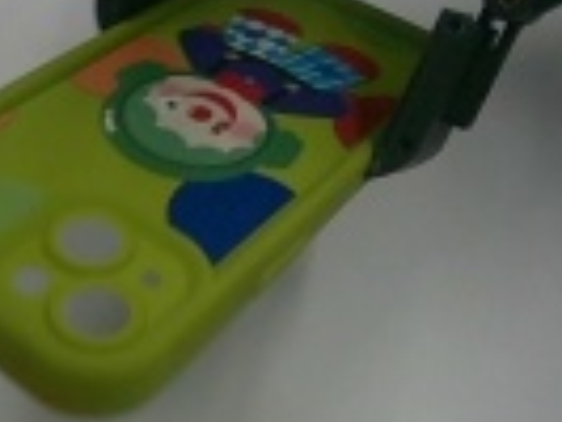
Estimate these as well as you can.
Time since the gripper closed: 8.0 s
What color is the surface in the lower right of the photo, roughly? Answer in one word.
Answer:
Gray
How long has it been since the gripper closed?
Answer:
It has been 8.0 s since the gripper closed.
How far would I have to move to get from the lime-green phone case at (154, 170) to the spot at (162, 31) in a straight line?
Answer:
0.056 metres.
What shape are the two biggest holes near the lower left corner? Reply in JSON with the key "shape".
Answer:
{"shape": "round"}
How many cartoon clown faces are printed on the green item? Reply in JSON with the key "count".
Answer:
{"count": 1}
